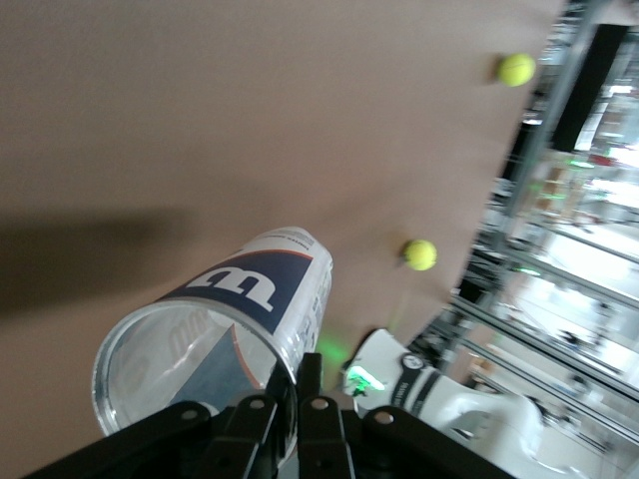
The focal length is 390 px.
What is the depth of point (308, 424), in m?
0.11
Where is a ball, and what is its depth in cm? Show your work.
Position in the image: (515, 70)
Opposite edges: (516, 54), (516, 86)
Size in pixels = 86 - 54 = 32 px
True size: about 6.7 cm
Depth = focal length * true size / size in pixels = 390 * 6.7 / 32 = 81.7 cm
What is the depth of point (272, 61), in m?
0.37
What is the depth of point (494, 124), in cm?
105.0
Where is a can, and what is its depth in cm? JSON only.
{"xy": [205, 344], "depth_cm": 20.3}
